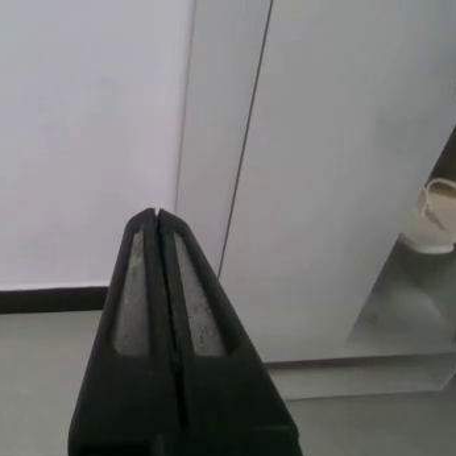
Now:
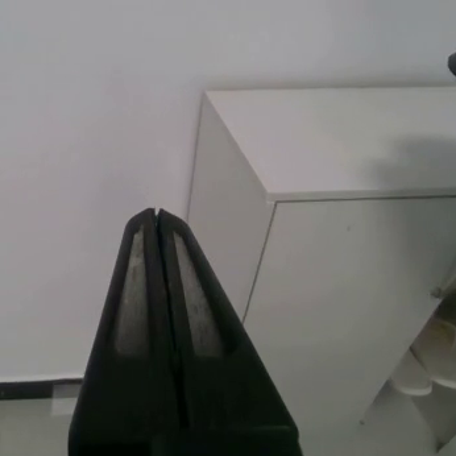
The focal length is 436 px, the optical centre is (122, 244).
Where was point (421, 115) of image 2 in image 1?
out of view
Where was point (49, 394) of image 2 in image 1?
[38, 308]
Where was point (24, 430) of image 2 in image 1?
[16, 341]
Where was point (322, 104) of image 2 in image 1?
out of view
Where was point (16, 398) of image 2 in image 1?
[8, 311]
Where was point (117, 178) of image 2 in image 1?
[110, 24]
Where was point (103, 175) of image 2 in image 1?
[94, 20]
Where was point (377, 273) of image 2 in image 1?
[392, 36]
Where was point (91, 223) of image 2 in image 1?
[83, 82]
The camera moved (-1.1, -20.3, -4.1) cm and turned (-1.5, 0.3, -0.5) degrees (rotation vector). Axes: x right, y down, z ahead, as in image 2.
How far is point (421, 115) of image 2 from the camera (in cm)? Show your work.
In image 1: out of view, so can't triangulate
Depth ≈ 44.9 cm
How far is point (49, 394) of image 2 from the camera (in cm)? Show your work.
In image 1: (38, 308)
Lens distortion: small
With the camera's turn undone = (38, 308) rotated by (1.5, -0.3, 0.5) degrees = (35, 296)
Shift in y = 296 − 394 = -98 px
Pixels from centre = 296 − 244 = 52 px
Depth = (focal length × move down − pixels from centre × move ahead) ÷ shift = (436 × (-20.3) − 52 × (-4.1)) ÷ (-98) = (-8850.8 − (-213.2)) ÷ (-98) = -8637.6 ÷ (-98) = 88.1 cm
